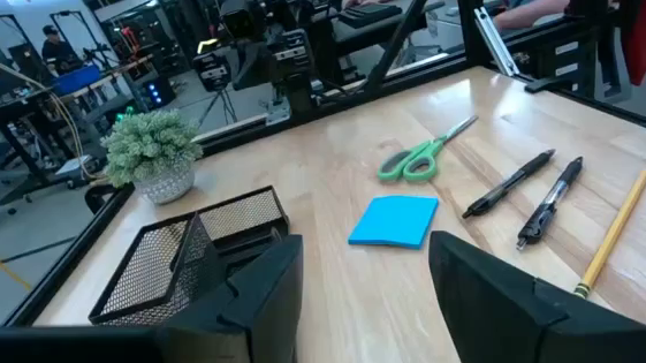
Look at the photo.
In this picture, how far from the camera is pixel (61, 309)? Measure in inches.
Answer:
17.5 inches
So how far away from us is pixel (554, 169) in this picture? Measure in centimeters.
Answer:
37.6 centimeters
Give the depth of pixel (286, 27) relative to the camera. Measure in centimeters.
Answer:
65.2 centimeters
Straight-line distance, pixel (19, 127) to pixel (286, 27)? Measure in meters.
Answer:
4.906 meters
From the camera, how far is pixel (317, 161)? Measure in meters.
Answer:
0.578 meters
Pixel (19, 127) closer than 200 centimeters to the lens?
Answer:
no
